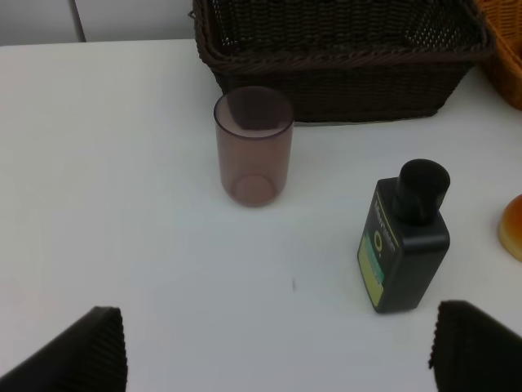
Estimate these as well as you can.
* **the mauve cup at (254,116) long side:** 4in.
